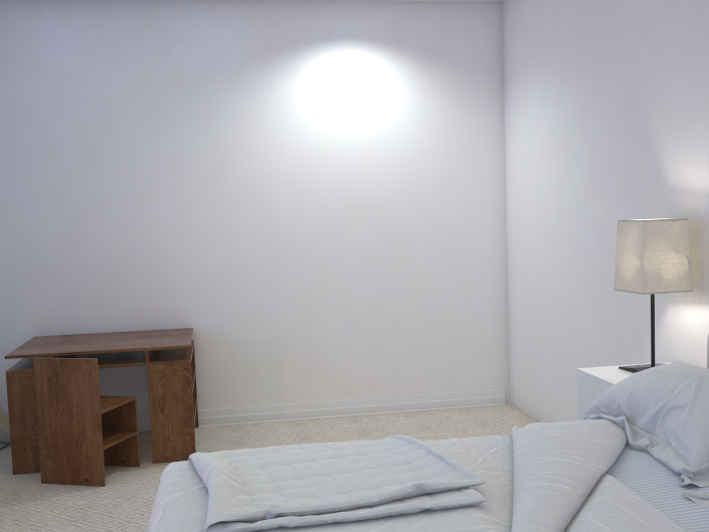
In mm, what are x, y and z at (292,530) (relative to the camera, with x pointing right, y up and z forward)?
(-143, -607, 2029)

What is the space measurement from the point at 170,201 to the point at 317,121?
39.0 inches

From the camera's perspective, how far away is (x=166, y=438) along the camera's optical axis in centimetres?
457

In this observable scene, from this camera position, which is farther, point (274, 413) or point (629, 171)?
point (274, 413)

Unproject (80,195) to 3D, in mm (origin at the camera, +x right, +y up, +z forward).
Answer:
(-1573, 404, 5173)

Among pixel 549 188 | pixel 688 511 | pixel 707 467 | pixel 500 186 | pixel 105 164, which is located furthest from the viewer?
pixel 500 186

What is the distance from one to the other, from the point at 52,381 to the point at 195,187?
153 centimetres

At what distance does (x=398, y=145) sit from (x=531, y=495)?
3.59 metres

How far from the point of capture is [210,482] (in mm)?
2221

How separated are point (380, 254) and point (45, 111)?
2.10 metres

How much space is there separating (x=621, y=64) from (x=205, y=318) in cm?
276

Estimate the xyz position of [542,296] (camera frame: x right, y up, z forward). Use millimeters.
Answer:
(1061, -170, 4999)

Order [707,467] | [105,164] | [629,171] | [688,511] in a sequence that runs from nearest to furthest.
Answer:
[688,511] < [707,467] < [629,171] < [105,164]

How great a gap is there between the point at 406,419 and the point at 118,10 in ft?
9.52

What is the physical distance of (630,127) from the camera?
3.87 meters

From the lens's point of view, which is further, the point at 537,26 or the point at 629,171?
the point at 537,26

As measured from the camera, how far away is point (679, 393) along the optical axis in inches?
103

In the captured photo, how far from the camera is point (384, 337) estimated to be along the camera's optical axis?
18.0 ft

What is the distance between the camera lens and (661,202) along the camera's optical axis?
362 cm

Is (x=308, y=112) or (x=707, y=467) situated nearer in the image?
(x=707, y=467)

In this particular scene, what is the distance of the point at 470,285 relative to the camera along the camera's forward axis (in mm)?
5561

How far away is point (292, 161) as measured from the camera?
5.35 m

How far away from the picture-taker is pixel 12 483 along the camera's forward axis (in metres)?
4.31
